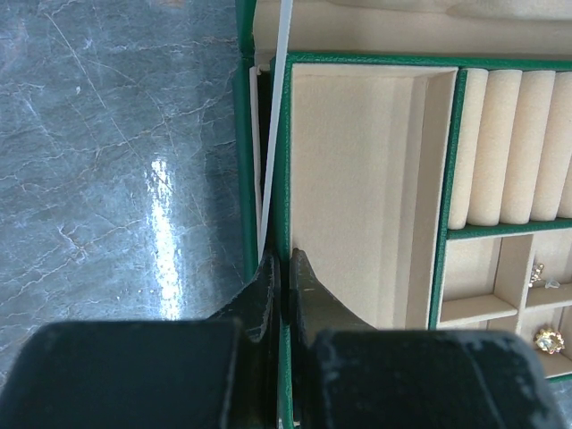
depth reading for the spot at (x=267, y=214) (cm) ... 13.3
estimated depth of the spot at (x=17, y=43) (cm) ... 16.7
sensor-to-spot at (x=67, y=171) distance (cm) ... 18.4
far object the spot at (x=46, y=157) vs the spot at (x=324, y=13) ... spot at (x=46, y=157)
